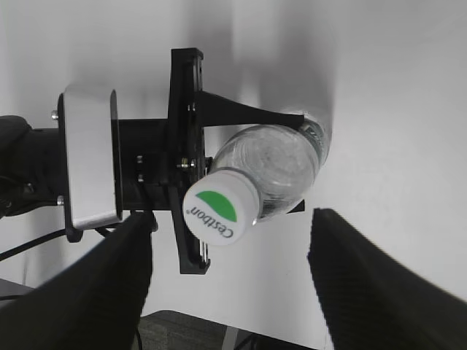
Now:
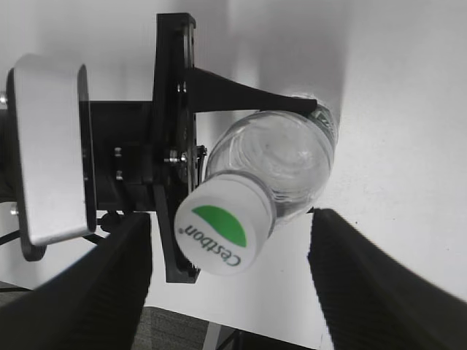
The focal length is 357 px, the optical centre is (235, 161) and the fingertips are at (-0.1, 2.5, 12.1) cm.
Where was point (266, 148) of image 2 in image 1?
[261, 154]
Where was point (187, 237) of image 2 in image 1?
[192, 216]
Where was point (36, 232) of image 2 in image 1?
[77, 217]
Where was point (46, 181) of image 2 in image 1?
[86, 178]
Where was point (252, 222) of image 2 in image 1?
[241, 203]
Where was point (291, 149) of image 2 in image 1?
[282, 156]
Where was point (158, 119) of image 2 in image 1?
[172, 132]
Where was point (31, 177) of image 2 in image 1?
[74, 175]
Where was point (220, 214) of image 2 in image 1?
[217, 197]
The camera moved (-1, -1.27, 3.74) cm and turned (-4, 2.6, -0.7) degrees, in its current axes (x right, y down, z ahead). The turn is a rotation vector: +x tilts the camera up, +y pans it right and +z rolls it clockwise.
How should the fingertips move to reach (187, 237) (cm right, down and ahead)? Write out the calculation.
Same point in image 1: (192, 216)
Lens distortion: small
Corrected for the turn = (192, 216) rotated by (4, -2.6, 0.7) degrees = (175, 190)
Shift in y = 190 - 237 = -47 px
Pixels from centre = 190 - 161 = 29 px
Depth = (focal length * move down - pixels from centre * move ahead) / shift = (357 * (-1.27) - 29 * 3.74) / (-47) = (-453.39 - 108.46) / (-47) = -561.85 / (-47) = 12.0 cm
Right of the camera = (x - centre x) * depth / focal length = (187 - 235) * 12.0 / 357 = -1.6 cm
Down from the camera = (y - centre y) * depth / focal length = (237 - 161) * 12.0 / 357 = 2.6 cm
From the fingertips = (right, down, depth) - fingertips = (-1.6, 2.6, 12.0) - (-0.1, 2.5, 12.1) = (-1.5, 0.1, -0.1) cm
Between the fingers? yes
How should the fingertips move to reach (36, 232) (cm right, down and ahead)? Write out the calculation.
Same point in image 1: (77, 217)
Lens distortion: small
Corrected for the turn = (77, 217) rotated by (4, -2.6, 0.7) degrees = (58, 191)
Shift in y = 191 - 232 = -41 px
Pixels from centre = 191 - 161 = 30 px
Depth = (focal length * move down - pixels from centre * move ahead) / shift = (357 * (-1.27) - 30 * 3.74) / (-41) = (-453.39 - 112.2) / (-41) = -565.59 / (-41) = 13.8 cm
Right of the camera = (x - centre x) * depth / focal length = (36 - 235) * 13.8 / 357 = -7.7 cm
Down from the camera = (y - centre y) * depth / focal length = (232 - 161) * 13.8 / 357 = 2.7 cm
From the fingertips = (right, down, depth) - fingertips = (-7.7, 2.7, 13.8) - (-0.1, 2.5, 12.1) = (-7.6, 0.2, 1.7) cm
Between the fingers? no
